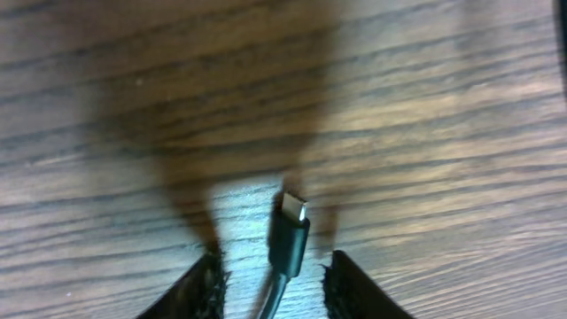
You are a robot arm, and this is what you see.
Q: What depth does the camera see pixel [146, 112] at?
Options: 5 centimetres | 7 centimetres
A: 7 centimetres
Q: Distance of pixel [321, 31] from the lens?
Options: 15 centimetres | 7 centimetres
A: 7 centimetres
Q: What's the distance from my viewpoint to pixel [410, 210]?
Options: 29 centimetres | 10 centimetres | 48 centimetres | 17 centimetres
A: 10 centimetres
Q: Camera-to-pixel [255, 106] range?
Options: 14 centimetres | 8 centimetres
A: 8 centimetres
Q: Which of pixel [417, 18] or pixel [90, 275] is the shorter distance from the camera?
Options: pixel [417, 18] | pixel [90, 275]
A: pixel [417, 18]
